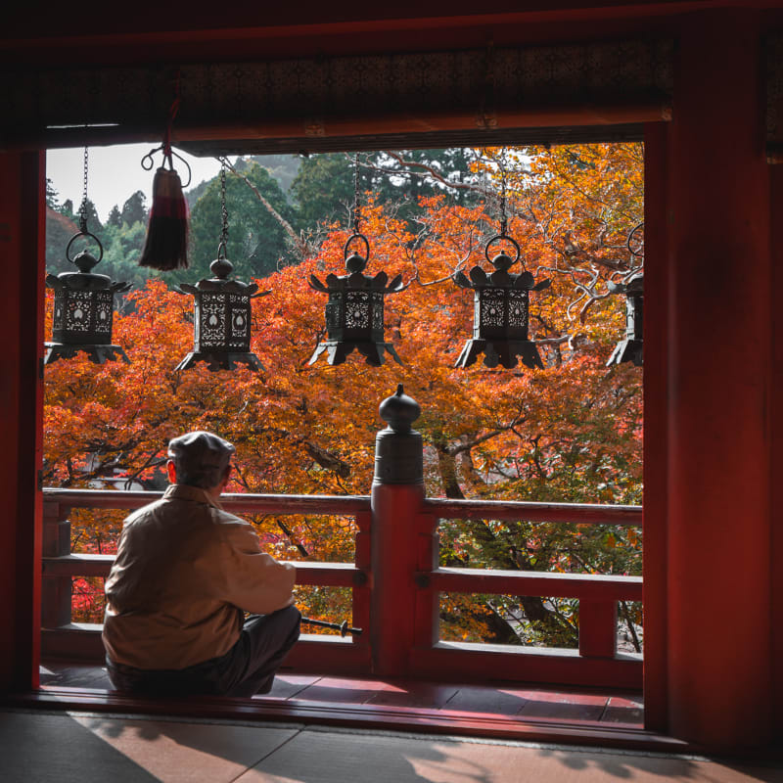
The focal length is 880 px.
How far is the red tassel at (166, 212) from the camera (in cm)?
282.2
